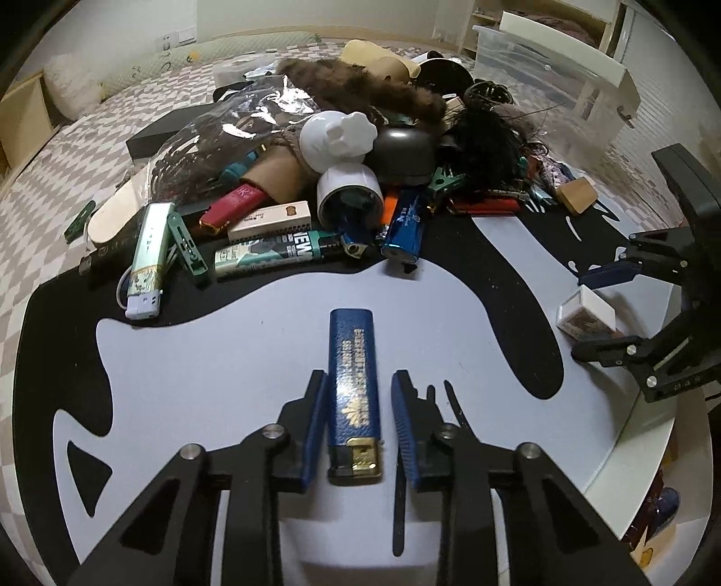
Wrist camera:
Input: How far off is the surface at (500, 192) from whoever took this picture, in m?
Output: 0.227 meters
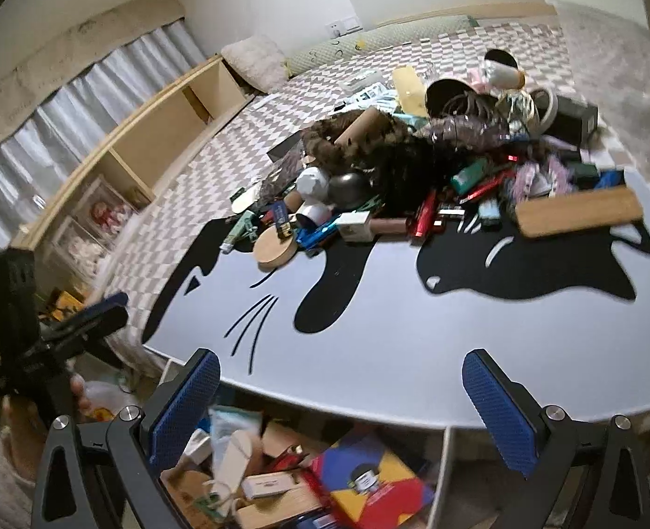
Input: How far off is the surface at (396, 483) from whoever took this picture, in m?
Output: 0.159 meters
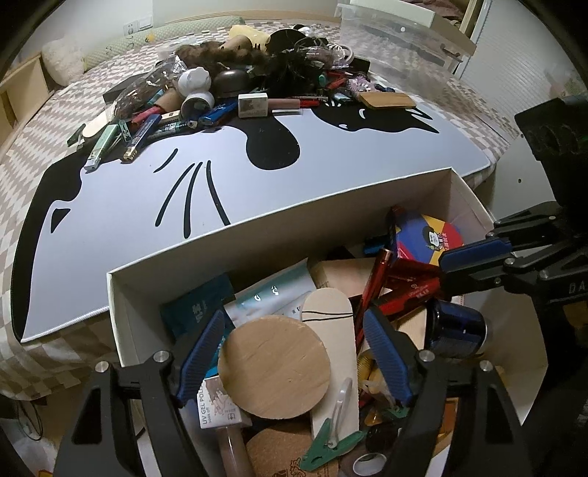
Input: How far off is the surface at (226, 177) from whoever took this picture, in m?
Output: 0.191 meters
